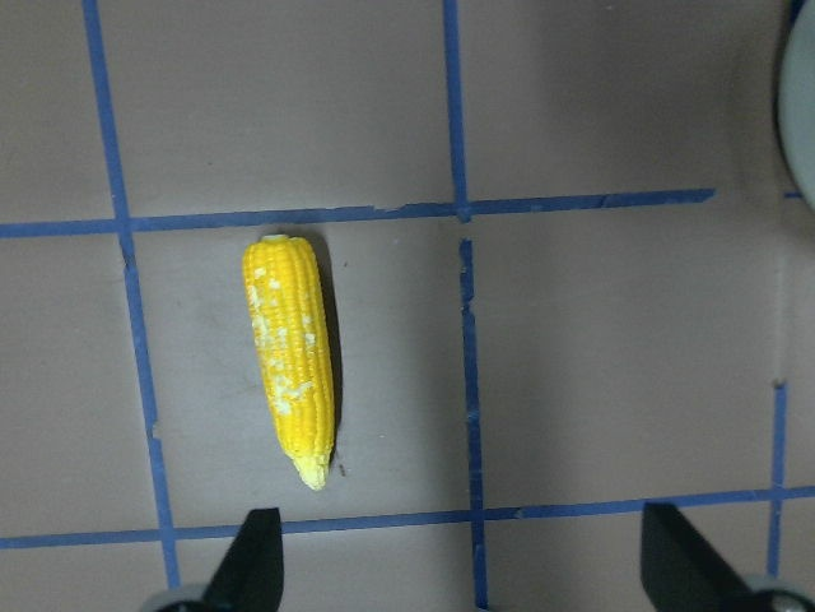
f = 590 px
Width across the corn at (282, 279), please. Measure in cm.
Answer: Approximately 4.5 cm.
